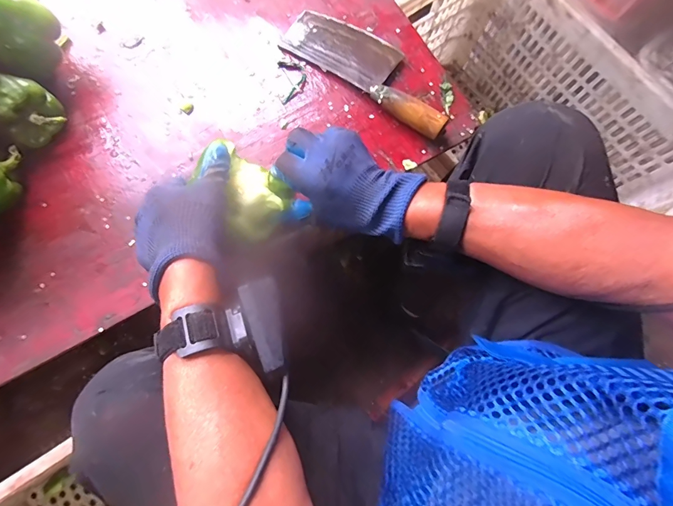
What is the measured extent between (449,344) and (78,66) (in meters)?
0.745

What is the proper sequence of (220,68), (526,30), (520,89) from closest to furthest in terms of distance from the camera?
1. (220,68)
2. (526,30)
3. (520,89)

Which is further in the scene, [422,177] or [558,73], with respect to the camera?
[558,73]

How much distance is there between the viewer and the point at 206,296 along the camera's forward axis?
0.284m

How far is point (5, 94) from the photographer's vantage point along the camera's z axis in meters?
0.388

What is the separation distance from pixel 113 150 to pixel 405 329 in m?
0.592

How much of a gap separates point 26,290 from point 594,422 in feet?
1.745

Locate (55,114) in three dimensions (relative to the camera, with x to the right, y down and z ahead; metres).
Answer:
(-0.339, -0.167, 0.431)

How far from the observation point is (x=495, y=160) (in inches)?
14.88

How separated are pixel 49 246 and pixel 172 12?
0.347m

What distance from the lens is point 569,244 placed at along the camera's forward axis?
12.21 inches

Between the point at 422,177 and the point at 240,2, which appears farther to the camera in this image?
the point at 240,2

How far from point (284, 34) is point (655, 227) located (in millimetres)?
458

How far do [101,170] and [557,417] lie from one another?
509 millimetres

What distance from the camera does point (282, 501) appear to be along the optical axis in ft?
0.786

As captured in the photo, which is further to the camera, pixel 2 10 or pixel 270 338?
pixel 2 10

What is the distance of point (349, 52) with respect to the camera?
1.621 feet

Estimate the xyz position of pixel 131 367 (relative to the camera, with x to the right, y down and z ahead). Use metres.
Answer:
(-0.167, 0.093, 0.304)

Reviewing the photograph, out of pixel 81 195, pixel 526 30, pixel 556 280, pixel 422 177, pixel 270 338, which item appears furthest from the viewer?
pixel 526 30

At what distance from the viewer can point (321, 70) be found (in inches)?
19.25

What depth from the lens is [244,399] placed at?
0.264 meters

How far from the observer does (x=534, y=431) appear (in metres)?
0.248

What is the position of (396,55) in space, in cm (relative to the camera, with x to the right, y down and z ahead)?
(7.7, -25.9, 49.5)
